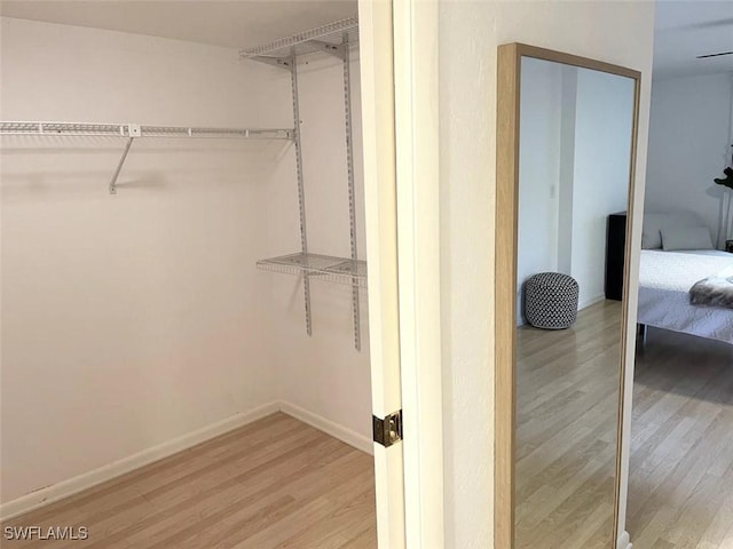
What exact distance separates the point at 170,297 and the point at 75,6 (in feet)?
4.57

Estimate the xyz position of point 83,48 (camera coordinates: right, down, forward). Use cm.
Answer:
(-127, -101, 253)

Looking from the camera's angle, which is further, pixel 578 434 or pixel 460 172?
pixel 578 434

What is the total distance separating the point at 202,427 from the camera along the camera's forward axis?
317 centimetres

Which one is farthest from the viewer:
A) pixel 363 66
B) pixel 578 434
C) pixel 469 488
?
pixel 578 434

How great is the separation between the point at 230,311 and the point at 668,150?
5.30 m

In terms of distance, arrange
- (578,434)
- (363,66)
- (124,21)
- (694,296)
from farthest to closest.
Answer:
(694,296), (124,21), (578,434), (363,66)

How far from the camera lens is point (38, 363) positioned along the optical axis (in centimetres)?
256

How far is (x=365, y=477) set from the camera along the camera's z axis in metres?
2.77

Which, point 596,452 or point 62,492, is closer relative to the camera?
point 596,452

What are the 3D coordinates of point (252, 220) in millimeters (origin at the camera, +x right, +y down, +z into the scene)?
(-650, -311, 3234)

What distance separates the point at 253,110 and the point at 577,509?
2.52 m

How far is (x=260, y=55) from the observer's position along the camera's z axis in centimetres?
287

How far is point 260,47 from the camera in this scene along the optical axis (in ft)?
9.32

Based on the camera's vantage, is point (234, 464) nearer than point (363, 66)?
No

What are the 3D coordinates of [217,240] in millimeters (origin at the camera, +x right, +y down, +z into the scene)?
(-818, -185, 3102)

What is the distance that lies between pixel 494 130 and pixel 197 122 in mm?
2107

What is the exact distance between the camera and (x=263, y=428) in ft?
10.8

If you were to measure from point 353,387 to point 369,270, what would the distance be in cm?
196

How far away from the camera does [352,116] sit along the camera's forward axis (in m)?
2.73

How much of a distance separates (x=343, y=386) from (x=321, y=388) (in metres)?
0.20

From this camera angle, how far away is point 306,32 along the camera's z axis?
2.54 metres

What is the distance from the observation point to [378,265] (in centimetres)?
114
